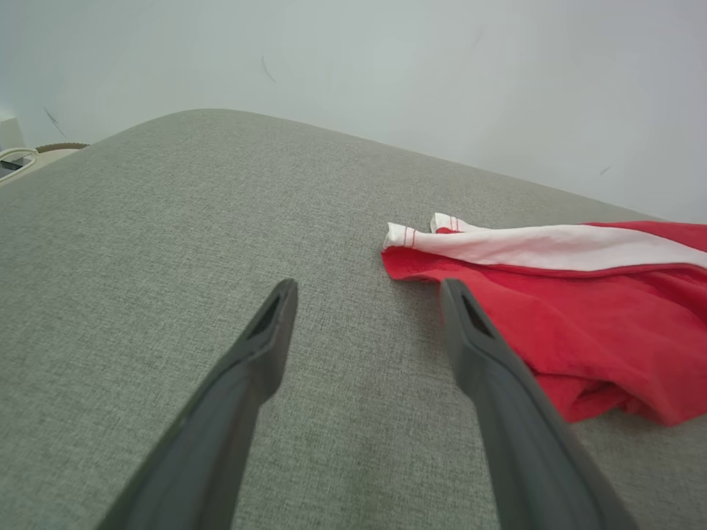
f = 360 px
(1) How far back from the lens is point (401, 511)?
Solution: 131 millimetres
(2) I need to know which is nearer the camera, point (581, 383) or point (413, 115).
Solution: point (581, 383)
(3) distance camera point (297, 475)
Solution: 135 millimetres
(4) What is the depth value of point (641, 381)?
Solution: 148 millimetres
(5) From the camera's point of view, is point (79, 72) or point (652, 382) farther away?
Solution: point (79, 72)
